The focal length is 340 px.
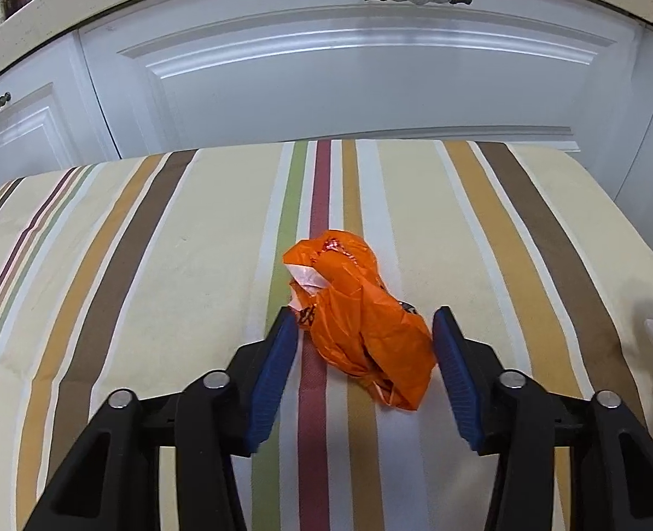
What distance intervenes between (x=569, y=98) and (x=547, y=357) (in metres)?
0.447

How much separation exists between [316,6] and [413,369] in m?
0.337

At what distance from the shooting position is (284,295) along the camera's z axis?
7.05 inches

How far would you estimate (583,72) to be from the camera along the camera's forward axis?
0.323 meters

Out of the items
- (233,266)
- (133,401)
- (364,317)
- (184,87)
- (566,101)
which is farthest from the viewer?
(566,101)

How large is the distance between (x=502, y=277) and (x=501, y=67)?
0.324 m

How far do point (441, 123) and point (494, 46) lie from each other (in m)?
0.128

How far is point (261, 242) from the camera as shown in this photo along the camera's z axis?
205mm

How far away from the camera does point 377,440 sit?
12.6 cm

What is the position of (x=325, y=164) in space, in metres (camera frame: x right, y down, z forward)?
(-0.002, -0.078, 0.253)

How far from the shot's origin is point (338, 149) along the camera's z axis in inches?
10.47

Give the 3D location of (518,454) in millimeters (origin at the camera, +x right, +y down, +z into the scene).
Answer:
(37, 40, 52)

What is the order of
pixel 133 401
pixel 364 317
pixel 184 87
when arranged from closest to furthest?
pixel 133 401 < pixel 364 317 < pixel 184 87

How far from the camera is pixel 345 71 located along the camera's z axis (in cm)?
33.3

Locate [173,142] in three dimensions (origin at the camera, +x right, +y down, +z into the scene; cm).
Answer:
(-20.0, -15.1, 38.1)

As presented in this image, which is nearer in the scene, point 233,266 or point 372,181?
point 233,266

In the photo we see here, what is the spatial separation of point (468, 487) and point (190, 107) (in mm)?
426

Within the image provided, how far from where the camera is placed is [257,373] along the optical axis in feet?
0.291

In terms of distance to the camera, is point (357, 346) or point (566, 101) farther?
point (566, 101)

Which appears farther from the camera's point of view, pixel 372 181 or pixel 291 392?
pixel 372 181

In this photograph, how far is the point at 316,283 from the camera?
14.5 centimetres

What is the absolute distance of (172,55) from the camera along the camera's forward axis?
0.293 m

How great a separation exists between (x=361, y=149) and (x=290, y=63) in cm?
15.3
